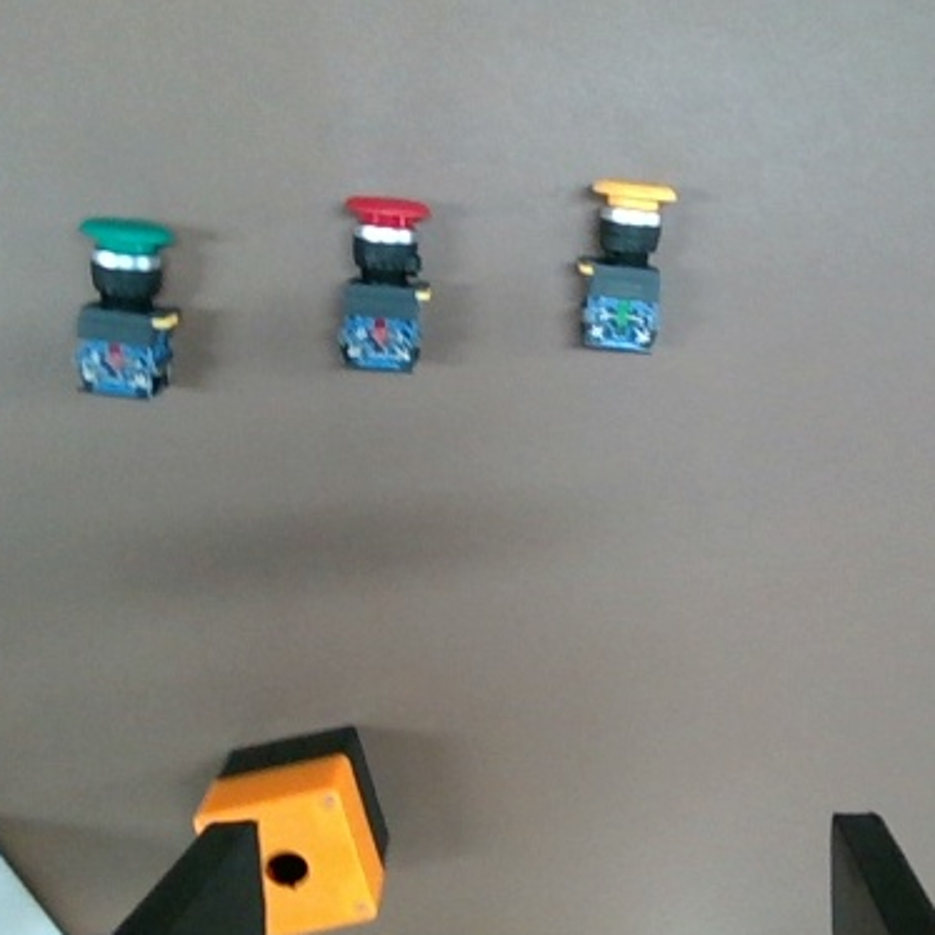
How much farther forward along the gripper's pointing direction is the green-capped button than the fingertips?
27.8 centimetres

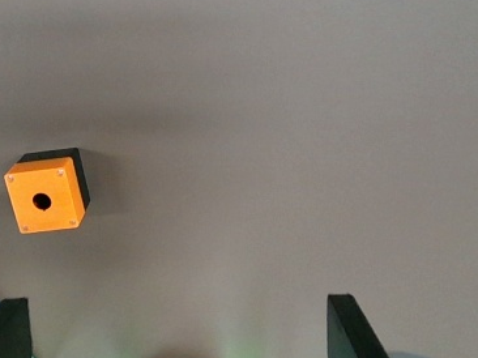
How much farther forward along the gripper's pointing direction is the orange box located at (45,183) than the fingertips?
40.6 centimetres

